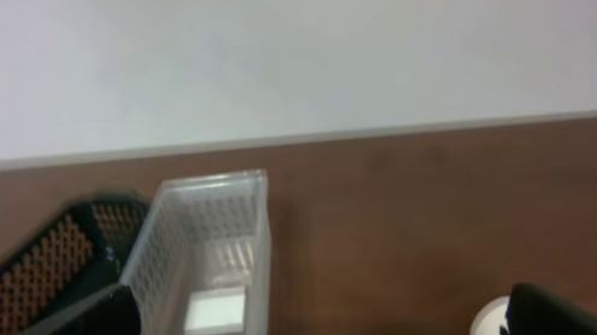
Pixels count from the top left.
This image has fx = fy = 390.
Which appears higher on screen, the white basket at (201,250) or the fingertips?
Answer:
the white basket at (201,250)
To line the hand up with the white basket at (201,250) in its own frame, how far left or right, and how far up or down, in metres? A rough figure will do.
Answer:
left 0.14 and down 0.22
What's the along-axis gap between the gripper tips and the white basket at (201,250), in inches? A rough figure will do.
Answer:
13
